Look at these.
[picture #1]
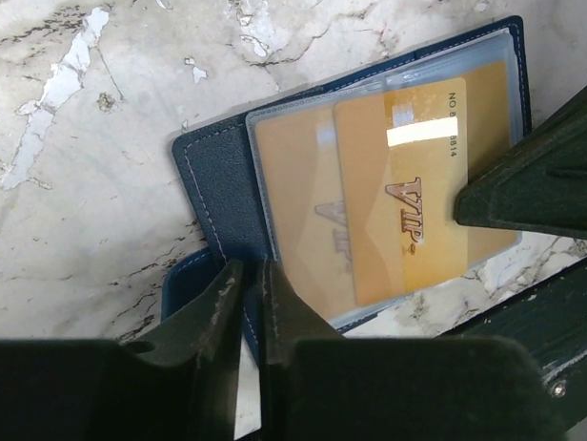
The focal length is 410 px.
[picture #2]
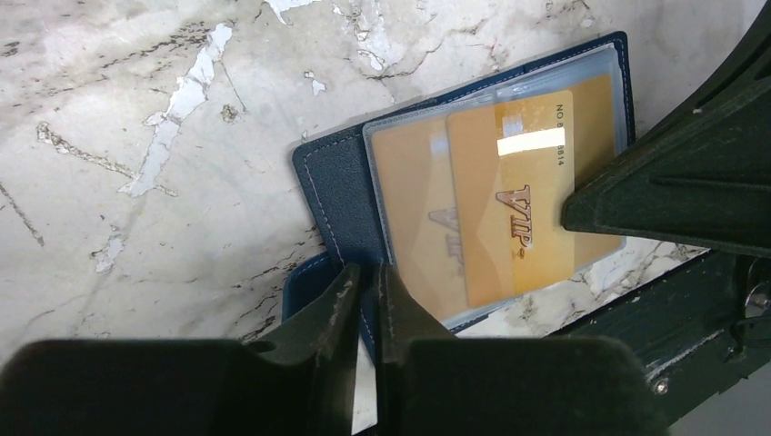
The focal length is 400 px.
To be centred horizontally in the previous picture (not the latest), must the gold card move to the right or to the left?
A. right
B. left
B
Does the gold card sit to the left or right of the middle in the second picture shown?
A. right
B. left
A
